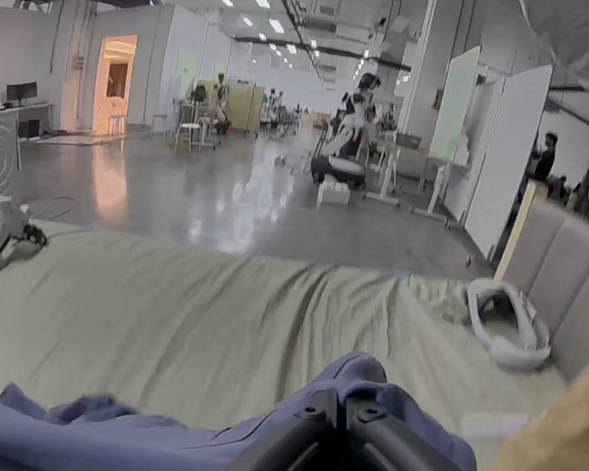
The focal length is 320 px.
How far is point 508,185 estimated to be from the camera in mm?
2222

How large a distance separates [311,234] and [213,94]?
192.27 inches

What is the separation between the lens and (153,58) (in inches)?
228.90

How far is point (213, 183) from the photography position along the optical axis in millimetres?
3640

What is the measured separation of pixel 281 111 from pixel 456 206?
448.0cm

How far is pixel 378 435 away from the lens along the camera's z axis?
2.74 inches

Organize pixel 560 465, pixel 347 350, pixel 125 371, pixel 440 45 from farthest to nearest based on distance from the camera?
pixel 440 45
pixel 347 350
pixel 125 371
pixel 560 465

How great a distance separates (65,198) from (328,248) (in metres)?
2.625

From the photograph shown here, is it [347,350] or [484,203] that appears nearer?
[347,350]

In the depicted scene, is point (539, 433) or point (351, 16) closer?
point (539, 433)

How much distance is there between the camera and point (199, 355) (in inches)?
20.76

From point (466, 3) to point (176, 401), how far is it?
674.9 cm

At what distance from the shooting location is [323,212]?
3095mm

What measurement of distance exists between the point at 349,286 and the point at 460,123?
330.5cm

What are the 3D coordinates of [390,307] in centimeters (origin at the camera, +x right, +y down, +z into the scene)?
(23.6, 17.8, 74.2)

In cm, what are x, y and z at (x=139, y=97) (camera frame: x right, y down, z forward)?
(-346.5, -304.7, 611.5)

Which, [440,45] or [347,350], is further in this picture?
[440,45]

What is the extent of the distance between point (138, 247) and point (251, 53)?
697.5 cm

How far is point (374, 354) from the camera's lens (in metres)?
0.578

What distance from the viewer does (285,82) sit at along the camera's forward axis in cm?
660.7

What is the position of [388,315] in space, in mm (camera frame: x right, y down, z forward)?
(222, 189, 714)

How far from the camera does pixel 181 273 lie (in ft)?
2.544

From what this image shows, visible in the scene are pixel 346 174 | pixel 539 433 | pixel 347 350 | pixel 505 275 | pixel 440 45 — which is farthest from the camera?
pixel 440 45
